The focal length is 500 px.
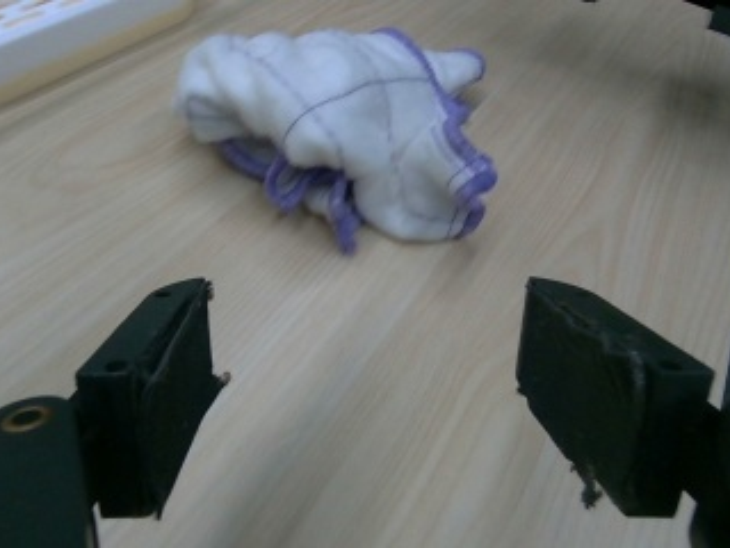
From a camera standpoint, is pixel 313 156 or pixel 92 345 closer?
pixel 92 345

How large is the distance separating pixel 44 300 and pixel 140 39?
167 mm

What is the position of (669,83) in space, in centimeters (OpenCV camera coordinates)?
(19.0, -12.0, 32.4)

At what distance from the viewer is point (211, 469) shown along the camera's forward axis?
137 mm

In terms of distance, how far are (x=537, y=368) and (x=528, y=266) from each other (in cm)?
11.9

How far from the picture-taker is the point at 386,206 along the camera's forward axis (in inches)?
7.82

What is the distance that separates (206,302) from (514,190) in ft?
0.585

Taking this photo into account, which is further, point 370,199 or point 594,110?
point 594,110

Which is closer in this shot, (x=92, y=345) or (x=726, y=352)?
(x=92, y=345)

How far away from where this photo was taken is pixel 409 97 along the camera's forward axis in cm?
20.6

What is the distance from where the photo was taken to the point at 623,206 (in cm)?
24.2

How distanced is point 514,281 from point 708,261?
9.6cm

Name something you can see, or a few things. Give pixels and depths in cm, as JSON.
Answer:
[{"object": "cloth", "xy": [345, 126], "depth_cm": 17.2}]

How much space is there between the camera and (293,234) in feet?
0.641

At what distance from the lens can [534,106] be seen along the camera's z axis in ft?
0.928

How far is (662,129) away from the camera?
28.9 centimetres

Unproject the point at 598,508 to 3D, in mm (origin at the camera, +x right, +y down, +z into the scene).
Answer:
(69, 70, 153)

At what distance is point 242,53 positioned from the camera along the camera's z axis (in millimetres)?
181
